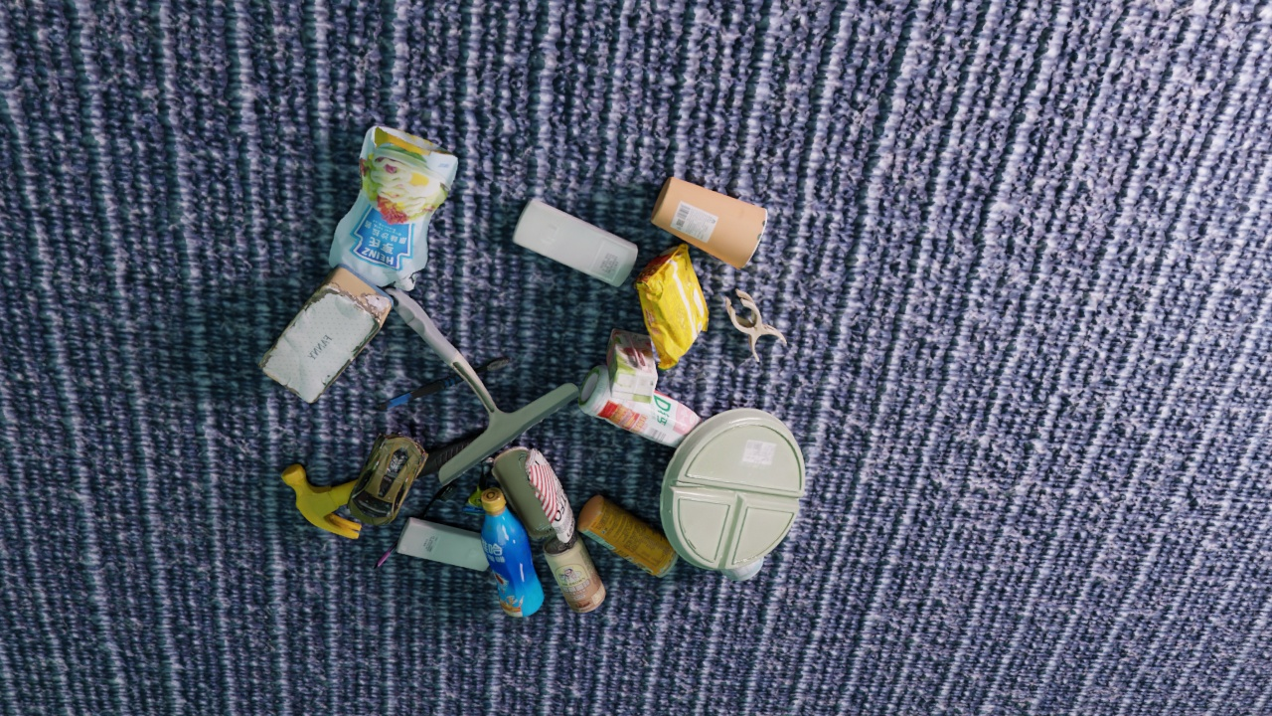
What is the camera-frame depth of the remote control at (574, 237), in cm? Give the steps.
Opposite edges: (519, 218), (632, 269)
Physical size across the view ≈ 15.0 cm
Size in the image = √((632 − 519)² + (269 − 218)²) = 124 px
Focal length ≈ 910 px
Distance from the camera = focal length × physical size / size in the image = 910 × 15.0 / 124 = 110.1 cm
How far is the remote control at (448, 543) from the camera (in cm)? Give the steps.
Opposite edges: (398, 542), (488, 562)
Physical size across the view ≈ 13.1 cm
Size in the image = √((488 − 398)² + (562 − 542)²) = 92 px
Distance from the camera = focal length × physical size / size in the image = 910 × 13.1 / 92 = 129.6 cm
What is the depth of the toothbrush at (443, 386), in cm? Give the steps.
Opposite edges: (378, 407), (510, 359)
Physical size across the view ≈ 18.3 cm
Size in the image = √((510 − 378)² + (407 − 359)²) = 140 px
Distance from the camera = focal length × physical size / size in the image = 910 × 18.3 / 140 = 119.0 cm
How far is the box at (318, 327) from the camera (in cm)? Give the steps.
Opposite edges: (368, 284), (286, 387)
Physical size across the view ≈ 16.1 cm
Size in the image = √((368 − 286)² + (387 − 284)²) = 132 px
Distance from the camera = focal length × physical size / size in the image = 910 × 16.1 / 132 = 111.0 cm
